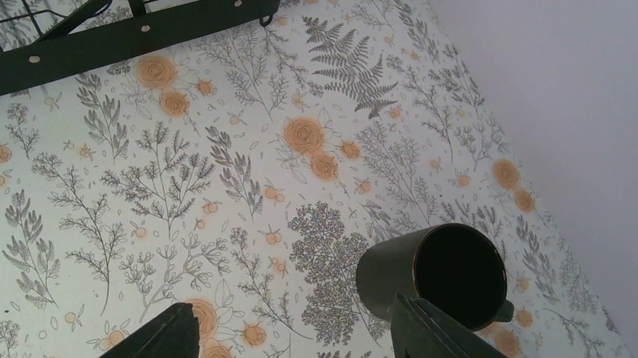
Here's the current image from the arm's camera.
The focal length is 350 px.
Operator: From the camera's view, to sweep the black cup away from the gripper, do you sweep to the right?
Robot: yes
Operator: If a crop mistakenly cut the part of the rack at pixel <54, 54> out of the photo, which half was removed, right or left?
Robot: left
Operator: On which side of the black cup, left or right as the camera sees it, should a brace go so it doesn't tip when the gripper pushes it sideways?
Robot: right
